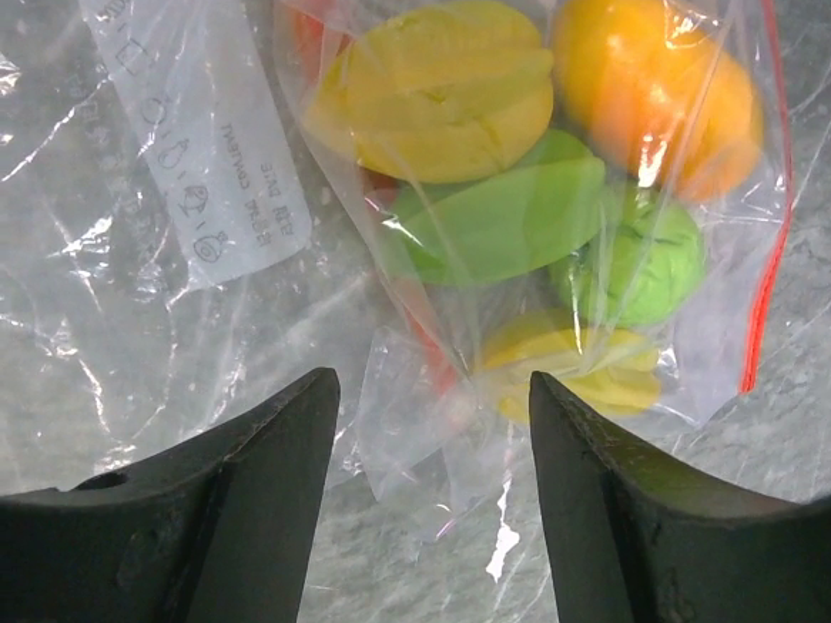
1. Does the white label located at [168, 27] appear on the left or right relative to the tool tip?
Should be left.
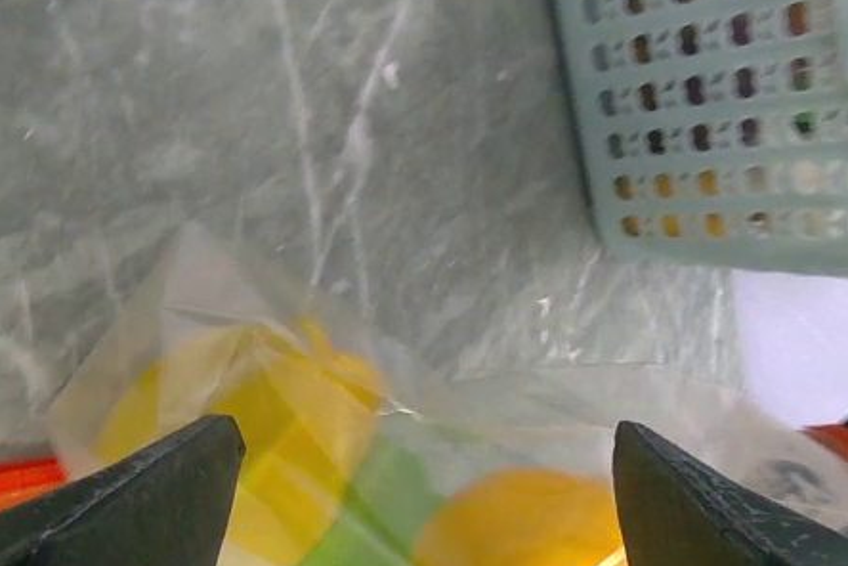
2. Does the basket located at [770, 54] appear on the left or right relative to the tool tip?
Should be right.
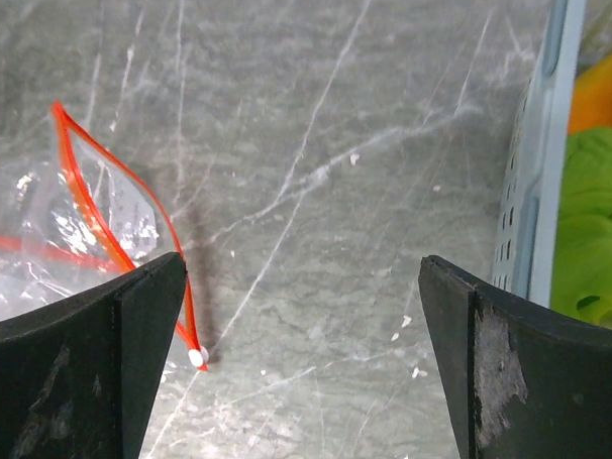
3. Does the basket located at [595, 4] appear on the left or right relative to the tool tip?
Should be right.
